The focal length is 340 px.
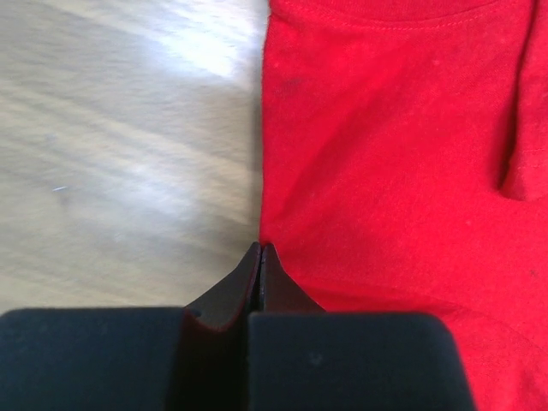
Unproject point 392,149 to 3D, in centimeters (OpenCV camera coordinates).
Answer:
(5.0, -2.6, 14.3)

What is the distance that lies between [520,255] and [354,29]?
13.4 centimetres

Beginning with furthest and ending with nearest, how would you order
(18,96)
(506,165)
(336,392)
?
(506,165), (18,96), (336,392)

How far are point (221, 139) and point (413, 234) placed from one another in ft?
0.32

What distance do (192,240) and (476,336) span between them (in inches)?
6.12

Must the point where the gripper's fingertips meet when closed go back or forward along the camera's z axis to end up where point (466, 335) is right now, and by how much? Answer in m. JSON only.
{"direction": "forward", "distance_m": 0.026}

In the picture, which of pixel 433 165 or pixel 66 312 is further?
pixel 433 165

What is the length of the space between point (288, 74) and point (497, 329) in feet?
0.55

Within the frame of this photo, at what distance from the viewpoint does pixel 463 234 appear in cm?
15.8

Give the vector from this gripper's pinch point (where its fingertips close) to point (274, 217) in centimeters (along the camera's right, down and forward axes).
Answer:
(0.6, -1.5, -0.1)

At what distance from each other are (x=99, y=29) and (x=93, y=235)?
0.08 m

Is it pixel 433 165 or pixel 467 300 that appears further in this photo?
pixel 467 300

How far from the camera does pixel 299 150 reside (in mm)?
141

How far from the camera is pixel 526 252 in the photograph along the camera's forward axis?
6.42 inches

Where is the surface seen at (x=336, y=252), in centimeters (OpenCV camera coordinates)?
(2.8, 2.0, 15.5)

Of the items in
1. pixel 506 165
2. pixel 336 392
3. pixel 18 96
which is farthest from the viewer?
pixel 506 165

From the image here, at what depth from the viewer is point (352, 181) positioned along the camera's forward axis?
0.476 feet

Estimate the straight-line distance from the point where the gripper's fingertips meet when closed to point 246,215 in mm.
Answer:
18

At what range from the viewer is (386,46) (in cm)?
13.2

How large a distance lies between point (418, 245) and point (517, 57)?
8.8cm

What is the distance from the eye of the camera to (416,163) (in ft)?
0.48

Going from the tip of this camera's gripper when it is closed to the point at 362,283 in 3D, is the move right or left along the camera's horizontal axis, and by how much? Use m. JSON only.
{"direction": "right", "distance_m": 0.048}

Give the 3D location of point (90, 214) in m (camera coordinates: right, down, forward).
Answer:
(-0.081, 0.002, 0.145)

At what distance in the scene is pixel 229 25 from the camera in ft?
0.41

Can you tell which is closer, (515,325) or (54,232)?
(54,232)

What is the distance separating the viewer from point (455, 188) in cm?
15.1

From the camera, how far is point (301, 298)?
86 mm
